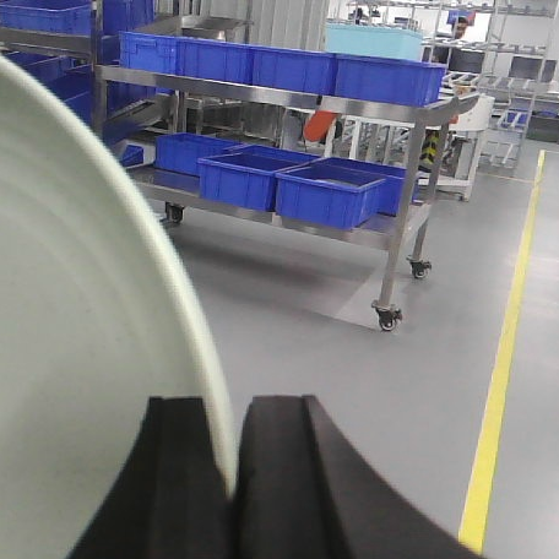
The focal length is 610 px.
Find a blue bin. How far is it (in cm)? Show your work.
Location: (297, 70)
Opposite edges: (291, 90), (295, 50)
Span in the image = sqrt((295 - 291)^2 + (90 - 50)^2) = 40 px
Real span ≈ 13.9 cm
Depth = focal length * real span / span in the image = 610 * 13.9 / 40 = 212.0 cm
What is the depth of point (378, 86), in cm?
204.1
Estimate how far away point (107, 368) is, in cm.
14.4
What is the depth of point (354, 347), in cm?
225.8
